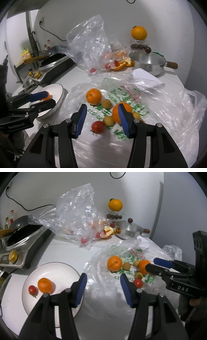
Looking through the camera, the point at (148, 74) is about eighteen centimetres away.
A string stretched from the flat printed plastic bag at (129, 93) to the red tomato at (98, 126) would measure twelve centimetres.
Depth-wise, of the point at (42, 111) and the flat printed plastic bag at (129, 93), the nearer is the point at (42, 111).
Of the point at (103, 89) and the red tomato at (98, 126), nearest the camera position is the red tomato at (98, 126).
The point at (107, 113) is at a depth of nineteen centimetres.
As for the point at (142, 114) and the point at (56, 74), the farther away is the point at (56, 74).
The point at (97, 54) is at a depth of thirty-three centimetres.
